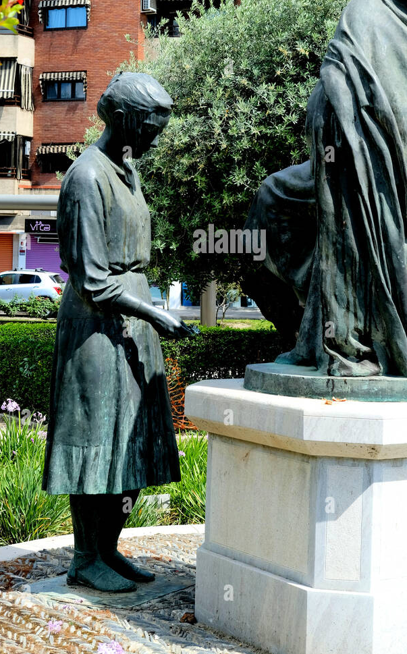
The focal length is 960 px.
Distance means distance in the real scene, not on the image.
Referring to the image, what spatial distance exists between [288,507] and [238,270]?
448 inches

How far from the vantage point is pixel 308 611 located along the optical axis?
3.55 metres

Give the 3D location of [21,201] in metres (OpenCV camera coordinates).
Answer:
(-6.52, -4.51, 34.56)

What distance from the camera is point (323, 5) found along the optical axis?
544 inches

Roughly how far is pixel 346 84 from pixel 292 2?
10952 mm

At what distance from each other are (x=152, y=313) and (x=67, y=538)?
6.31ft

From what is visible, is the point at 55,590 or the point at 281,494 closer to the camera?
the point at 281,494

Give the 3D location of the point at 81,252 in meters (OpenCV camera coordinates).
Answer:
(-0.51, -0.32, 4.05)

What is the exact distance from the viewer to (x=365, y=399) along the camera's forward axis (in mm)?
3640

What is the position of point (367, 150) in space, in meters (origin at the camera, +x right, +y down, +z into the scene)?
(0.63, -0.68, 3.67)

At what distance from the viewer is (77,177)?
4.11m

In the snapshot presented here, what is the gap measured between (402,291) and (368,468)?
2.27 feet

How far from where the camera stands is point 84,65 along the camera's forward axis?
34999mm

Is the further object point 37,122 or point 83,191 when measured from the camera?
point 37,122

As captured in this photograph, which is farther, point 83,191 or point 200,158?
point 200,158

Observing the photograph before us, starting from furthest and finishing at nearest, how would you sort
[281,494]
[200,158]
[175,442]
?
[200,158]
[175,442]
[281,494]

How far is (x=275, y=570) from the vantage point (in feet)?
12.5

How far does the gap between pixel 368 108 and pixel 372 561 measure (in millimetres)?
1692

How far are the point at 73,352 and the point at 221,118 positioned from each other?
33.5 ft

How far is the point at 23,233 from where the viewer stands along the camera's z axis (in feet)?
123

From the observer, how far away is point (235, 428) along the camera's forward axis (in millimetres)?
3866

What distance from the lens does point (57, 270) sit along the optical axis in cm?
3920

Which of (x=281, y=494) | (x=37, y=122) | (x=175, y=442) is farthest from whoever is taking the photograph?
(x=37, y=122)
